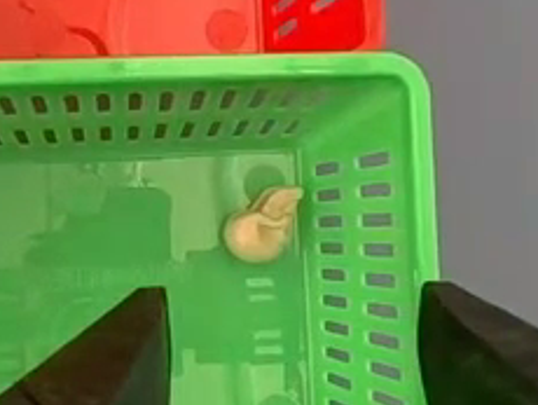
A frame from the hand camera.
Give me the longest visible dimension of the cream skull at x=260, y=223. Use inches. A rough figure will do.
1

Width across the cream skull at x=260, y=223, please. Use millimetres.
15

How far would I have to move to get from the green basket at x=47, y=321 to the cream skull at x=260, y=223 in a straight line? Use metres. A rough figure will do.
0.06

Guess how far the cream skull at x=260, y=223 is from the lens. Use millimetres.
200

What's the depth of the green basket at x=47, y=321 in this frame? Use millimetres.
205

